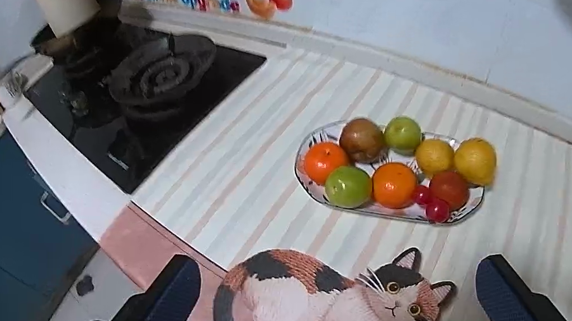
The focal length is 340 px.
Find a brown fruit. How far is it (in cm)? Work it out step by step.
Location: (362, 140)
Opposite edges: (346, 153), (380, 127)
Size in the image = sqrt((380 - 346)^2 + (153 - 127)^2) = 43 px
Real size: about 6.0 cm
Depth = focal length * real size / size in the image = 340 * 6.0 / 43 = 47.4 cm
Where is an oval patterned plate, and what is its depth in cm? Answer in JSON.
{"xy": [468, 211], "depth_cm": 43.5}
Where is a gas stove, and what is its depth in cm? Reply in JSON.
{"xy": [150, 97], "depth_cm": 60.4}
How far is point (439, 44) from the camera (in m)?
0.57
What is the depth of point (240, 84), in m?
0.65
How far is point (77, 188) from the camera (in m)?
0.50
